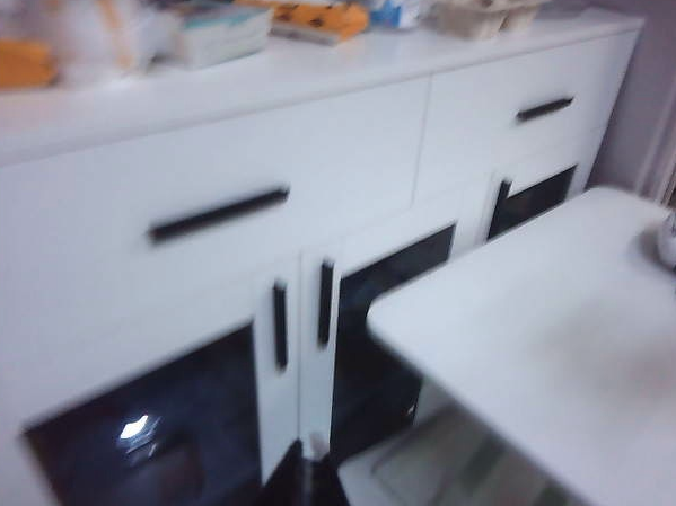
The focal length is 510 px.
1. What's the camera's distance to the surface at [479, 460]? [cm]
I'd estimate 85.9 centimeters.
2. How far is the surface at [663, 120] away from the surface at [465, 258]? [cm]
~50.1 centimeters
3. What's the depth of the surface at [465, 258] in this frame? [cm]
The surface at [465, 258] sits about 81.9 centimeters away.
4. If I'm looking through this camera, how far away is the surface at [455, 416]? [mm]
The depth is 1036 millimeters.
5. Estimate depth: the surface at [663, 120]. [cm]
The camera is 95.1 centimeters from the surface at [663, 120].
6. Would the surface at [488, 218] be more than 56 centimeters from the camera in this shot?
yes
